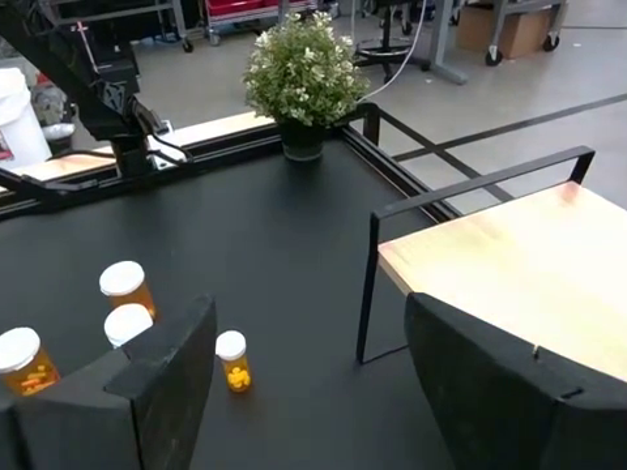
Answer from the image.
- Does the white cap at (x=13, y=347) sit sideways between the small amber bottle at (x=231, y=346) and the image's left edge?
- yes
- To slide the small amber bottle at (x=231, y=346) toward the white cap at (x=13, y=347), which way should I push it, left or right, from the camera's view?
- left
